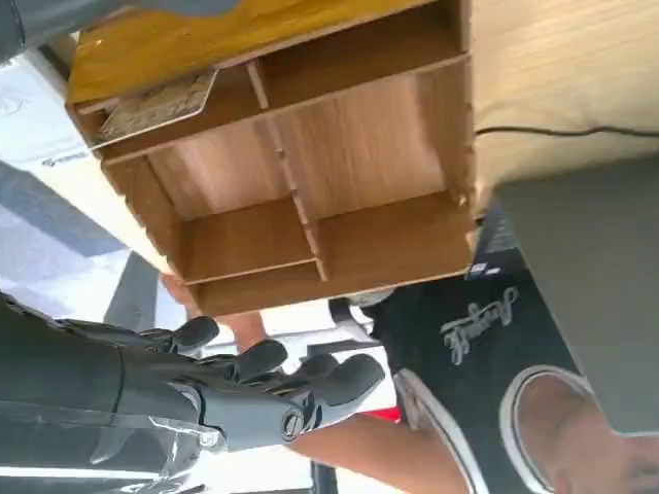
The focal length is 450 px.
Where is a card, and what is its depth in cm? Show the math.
Position in the image: (158, 104)
Endpoints: (101, 126), (211, 88)
Size in pixels = sqrt((211 - 101)^2 + (126 - 88)^2) = 116 px
Real size: about 5.4 cm
Distance from the camera = focal length * real size / size in pixels = 450 * 5.4 / 116 = 20.9 cm
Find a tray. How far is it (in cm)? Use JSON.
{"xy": [313, 154], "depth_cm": 29.9}
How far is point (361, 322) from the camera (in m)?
1.122
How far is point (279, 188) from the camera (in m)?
0.317
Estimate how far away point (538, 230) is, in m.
0.403
